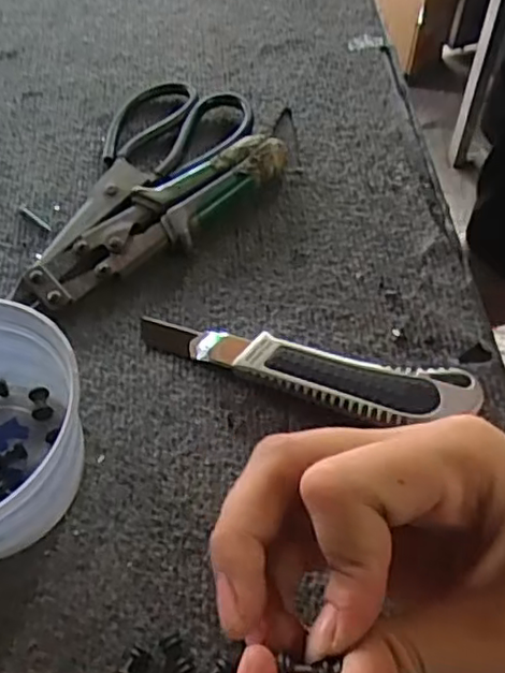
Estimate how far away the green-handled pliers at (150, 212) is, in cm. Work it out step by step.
Edge pixels: (17, 285), (287, 155)
Physical size across the view ≈ 19.2 cm
Apparent size = sqrt((287 - 17)^2 + (285 - 155)^2) = 300 px
Focal length ≈ 690 px
Distance = focal length * physical size / apparent size = 690 * 19.2 / 300 = 44.2 cm
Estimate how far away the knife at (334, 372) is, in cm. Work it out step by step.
Edge pixels: (143, 342), (482, 406)
Physical size across the view ≈ 18.3 cm
Apparent size = sqrt((482 - 143)^2 + (406 - 342)^2) = 345 px
Distance = focal length * physical size / apparent size = 690 * 18.3 / 345 = 36.6 cm
